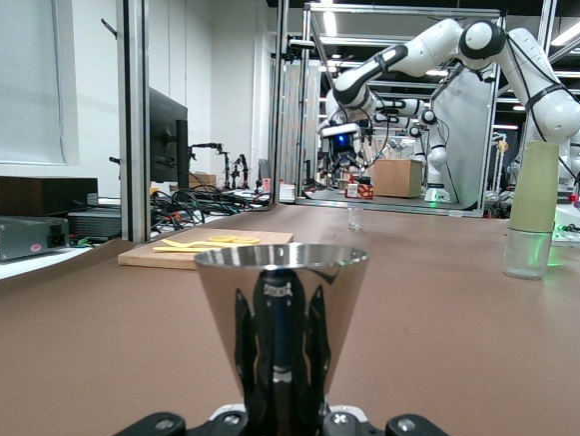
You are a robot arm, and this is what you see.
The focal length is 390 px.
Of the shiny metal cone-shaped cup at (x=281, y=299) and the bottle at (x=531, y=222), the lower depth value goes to the shiny metal cone-shaped cup.
